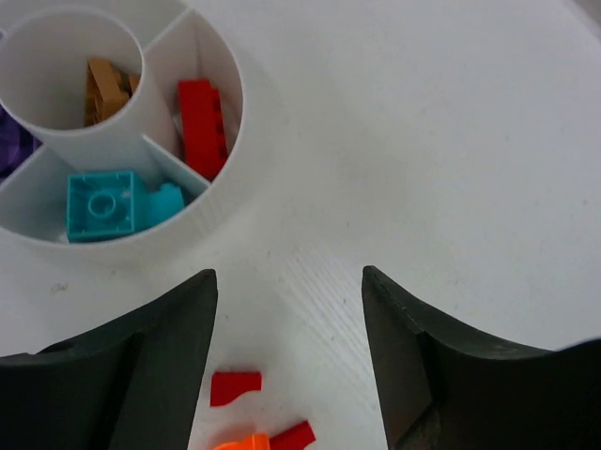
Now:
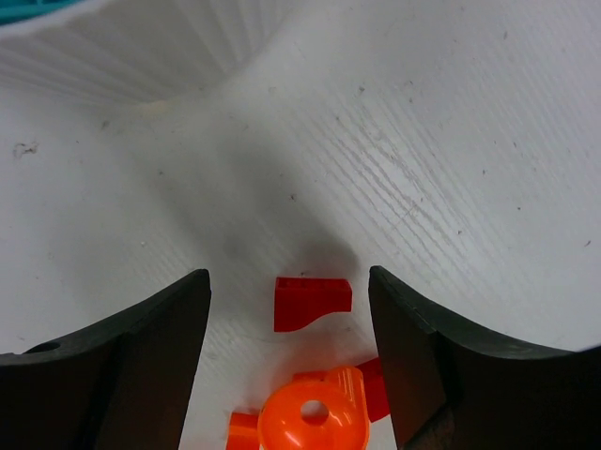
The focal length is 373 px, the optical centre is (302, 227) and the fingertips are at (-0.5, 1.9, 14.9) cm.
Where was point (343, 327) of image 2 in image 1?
[258, 408]
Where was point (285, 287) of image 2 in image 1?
[218, 375]
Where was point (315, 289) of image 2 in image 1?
[238, 375]
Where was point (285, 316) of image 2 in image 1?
[218, 394]
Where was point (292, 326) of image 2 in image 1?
[223, 402]
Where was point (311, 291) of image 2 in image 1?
[235, 376]
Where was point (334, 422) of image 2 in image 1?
out of view
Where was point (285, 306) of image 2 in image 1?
[218, 387]
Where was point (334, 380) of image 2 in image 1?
[249, 442]
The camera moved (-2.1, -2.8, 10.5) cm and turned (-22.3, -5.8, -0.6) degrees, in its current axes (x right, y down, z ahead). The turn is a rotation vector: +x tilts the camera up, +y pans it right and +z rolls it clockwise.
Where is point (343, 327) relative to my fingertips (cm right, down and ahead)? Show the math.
Match in image 1: (258, 408)
Lens distortion: small
Without the rotation = (258, 408) rotated by (22.3, 5.8, 0.6) degrees = (298, 249)
Shift in y = 249 - 327 = -78 px
Pixels from centre = 249 - 227 = 22 px
Depth = (focal length * move down - pixels from centre * move ahead) / shift = (373 * (-2.8) - 22 * 10.5) / (-78) = (-1044.4 - 231) / (-78) = -1275.4 / (-78) = 16.4 cm
Right of the camera = (x - centre x) * depth / focal length = (343 - 302) * 16.4 / 373 = 1.8 cm
Down from the camera = (y - centre y) * depth / focal length = (327 - 227) * 16.4 / 373 = 4.4 cm
Offset = (right, down, depth) - fingertips = (1.8, 4.4, 16.4) - (-0.5, 1.9, 14.9) = (2.3, 2.5, 1.5) cm
Between the fingers? no
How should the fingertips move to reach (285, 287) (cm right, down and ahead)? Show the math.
Match in image 1: (218, 375)
Lens distortion: small
Without the rotation = (218, 375) rotated by (22.3, 5.8, 0.6) degrees = (261, 221)
Shift in y = 221 - 287 = -66 px
Pixels from centre = 221 - 227 = -6 px
Depth = (focal length * move down - pixels from centre * move ahead) / shift = (373 * (-2.8) - (-6) * 10.5) / (-66) = (-1044.4 - (-63)) / (-66) = -981.4 / (-66) = 14.9 cm
Right of the camera = (x - centre x) * depth / focal length = (285 - 302) * 14.9 / 373 = -0.7 cm
Down from the camera = (y - centre y) * depth / focal length = (287 - 227) * 14.9 / 373 = 2.4 cm
Offset = (right, down, depth) - fingertips = (-0.7, 2.4, 14.9) - (-0.5, 1.9, 14.9) = (-0.2, 0.5, 0.0) cm
Between the fingers? yes
